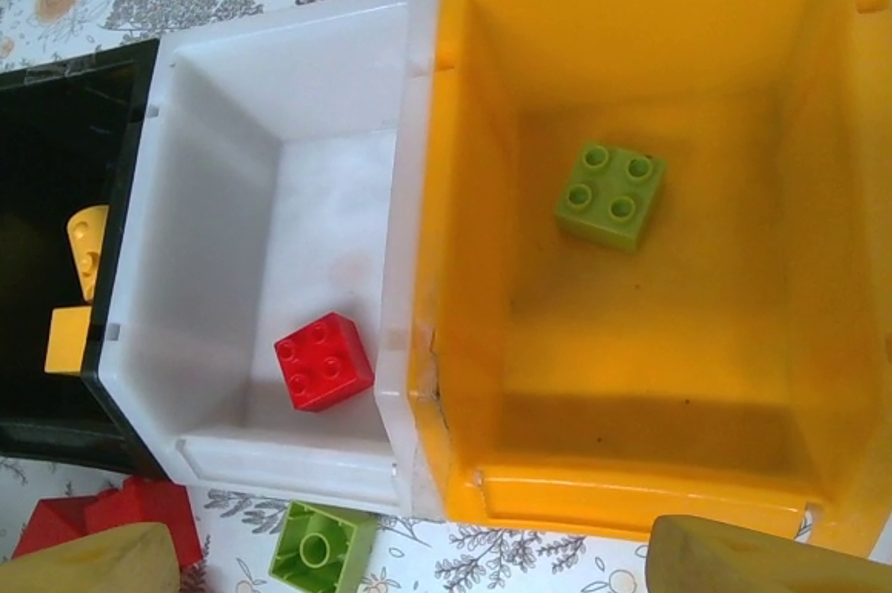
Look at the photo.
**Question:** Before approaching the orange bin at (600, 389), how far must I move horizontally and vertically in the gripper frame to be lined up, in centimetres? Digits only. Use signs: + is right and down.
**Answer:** 7.3, 4.7

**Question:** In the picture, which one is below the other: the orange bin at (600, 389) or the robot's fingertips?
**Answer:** The robot's fingertips.

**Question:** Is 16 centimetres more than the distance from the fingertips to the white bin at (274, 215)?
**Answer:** No.

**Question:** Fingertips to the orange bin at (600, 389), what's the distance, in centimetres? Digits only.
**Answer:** 15.0

